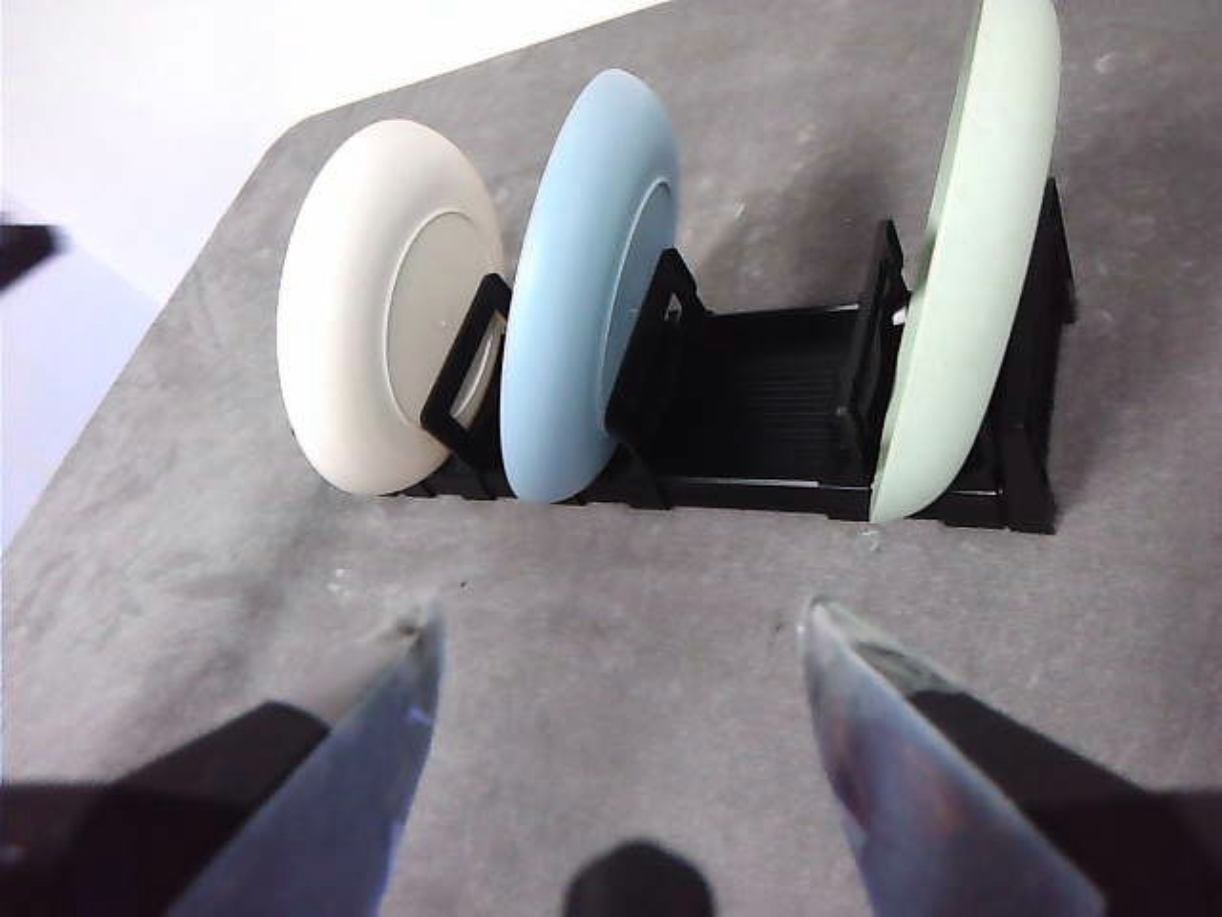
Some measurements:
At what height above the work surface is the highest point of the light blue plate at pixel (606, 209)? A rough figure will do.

~0.18 m

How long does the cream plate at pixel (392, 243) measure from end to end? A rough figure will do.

~0.18 m

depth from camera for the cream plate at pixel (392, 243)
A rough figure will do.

~0.42 m

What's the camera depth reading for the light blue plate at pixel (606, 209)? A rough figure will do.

~0.32 m

